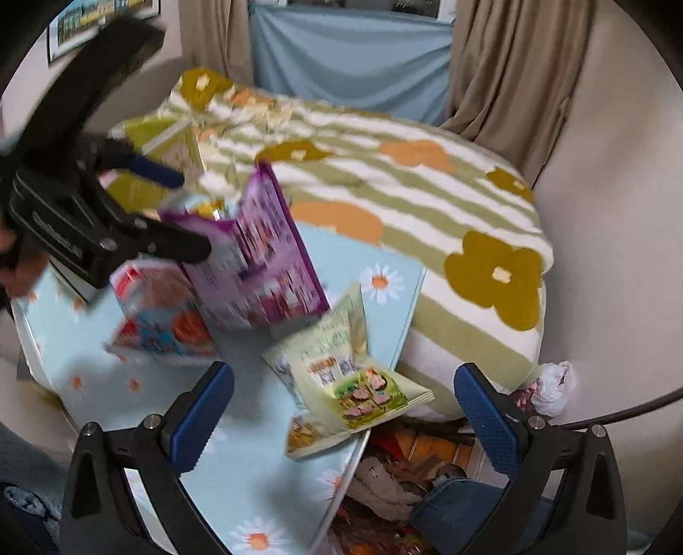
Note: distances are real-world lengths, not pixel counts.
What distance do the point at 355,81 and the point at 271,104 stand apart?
20.90 inches

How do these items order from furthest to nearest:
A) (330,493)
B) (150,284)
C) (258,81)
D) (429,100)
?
(258,81)
(429,100)
(150,284)
(330,493)

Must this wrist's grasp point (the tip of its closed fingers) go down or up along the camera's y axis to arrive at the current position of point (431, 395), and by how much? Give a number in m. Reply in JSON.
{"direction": "down", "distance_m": 0.034}

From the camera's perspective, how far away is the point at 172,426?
0.063 meters

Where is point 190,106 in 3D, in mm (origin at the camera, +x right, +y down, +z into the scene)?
(-729, -891, 868)

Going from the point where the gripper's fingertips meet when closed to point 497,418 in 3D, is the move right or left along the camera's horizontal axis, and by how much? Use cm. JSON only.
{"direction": "right", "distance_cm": 5.3}

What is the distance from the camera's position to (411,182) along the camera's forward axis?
70.1 centimetres

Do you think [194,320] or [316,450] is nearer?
[316,450]

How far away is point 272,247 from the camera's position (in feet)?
0.610

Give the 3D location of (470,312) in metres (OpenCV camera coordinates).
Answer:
(0.256, 0.042, 0.477)

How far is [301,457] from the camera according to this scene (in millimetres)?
183

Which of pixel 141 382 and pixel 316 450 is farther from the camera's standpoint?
pixel 141 382

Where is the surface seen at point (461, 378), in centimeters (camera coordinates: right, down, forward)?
(5.3, 3.9, 10.4)

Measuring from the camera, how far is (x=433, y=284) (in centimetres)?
51.0

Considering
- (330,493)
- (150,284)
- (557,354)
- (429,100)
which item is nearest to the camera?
(330,493)

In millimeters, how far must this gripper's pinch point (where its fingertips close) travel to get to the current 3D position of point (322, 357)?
38

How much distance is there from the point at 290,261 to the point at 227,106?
1137mm

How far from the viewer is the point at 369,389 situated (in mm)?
152

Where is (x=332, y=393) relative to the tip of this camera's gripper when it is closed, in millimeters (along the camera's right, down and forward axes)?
(-7, 26, 23)

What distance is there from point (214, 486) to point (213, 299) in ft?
0.537

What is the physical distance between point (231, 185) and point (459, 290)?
635mm

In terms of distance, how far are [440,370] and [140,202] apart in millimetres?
585

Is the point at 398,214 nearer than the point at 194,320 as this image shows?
No

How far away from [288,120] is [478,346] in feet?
3.387

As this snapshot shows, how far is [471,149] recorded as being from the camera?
2.743 ft

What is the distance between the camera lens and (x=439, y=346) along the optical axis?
18.31 inches

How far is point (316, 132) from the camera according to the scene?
2.806 ft
